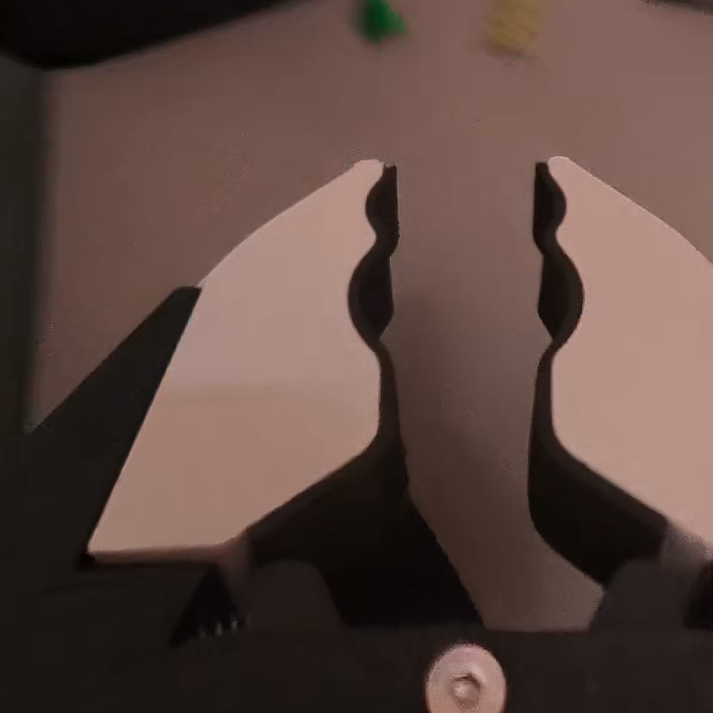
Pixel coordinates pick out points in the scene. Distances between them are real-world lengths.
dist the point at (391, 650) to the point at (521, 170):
19.7 centimetres
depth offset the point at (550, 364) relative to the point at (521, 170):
-14.4 centimetres
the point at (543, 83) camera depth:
22.6 centimetres
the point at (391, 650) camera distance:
5.8 centimetres
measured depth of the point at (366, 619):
20.5 centimetres
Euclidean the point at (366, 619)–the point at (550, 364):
14.2 centimetres
